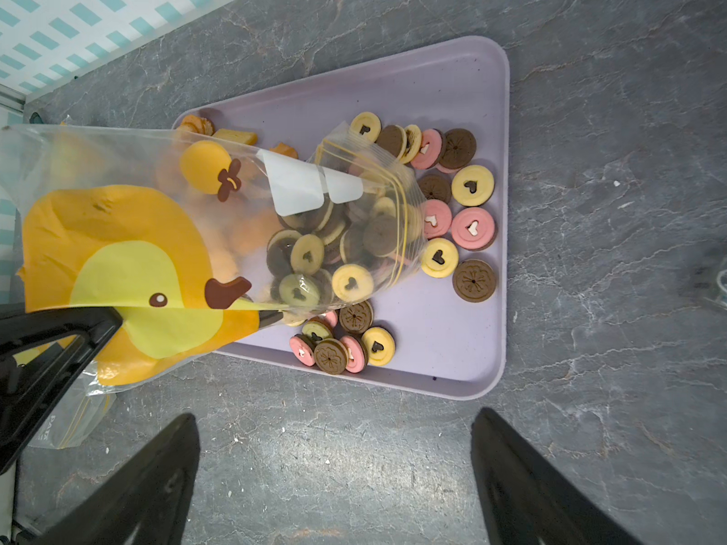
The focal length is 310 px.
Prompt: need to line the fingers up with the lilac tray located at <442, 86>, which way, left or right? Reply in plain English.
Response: In the photo, the lilac tray located at <442, 86> is found to the right of the gripper.

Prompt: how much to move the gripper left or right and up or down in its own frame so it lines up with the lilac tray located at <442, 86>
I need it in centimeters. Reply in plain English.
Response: To center the lilac tray located at <442, 86> on the tool axis, the gripper moves 9.5 centimeters right and 9.8 centimeters up.

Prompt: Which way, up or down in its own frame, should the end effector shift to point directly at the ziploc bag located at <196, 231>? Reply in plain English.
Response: In gripper coordinates, pointing straight at the ziploc bag located at <196, 231> requires the gripper to move up.

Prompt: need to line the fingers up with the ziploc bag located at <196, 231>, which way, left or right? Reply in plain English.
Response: In the photo, the ziploc bag located at <196, 231> is found to the left of the gripper.

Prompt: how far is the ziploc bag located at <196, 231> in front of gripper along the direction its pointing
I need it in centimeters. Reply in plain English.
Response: The along-axis distance from the fingertips to the ziploc bag located at <196, 231> works out to 8.2 centimeters.

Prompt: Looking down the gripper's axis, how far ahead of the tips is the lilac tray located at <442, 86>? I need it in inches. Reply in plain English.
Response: The approach-axis offset between the TCP and the lilac tray located at <442, 86> is 9.5 inches.

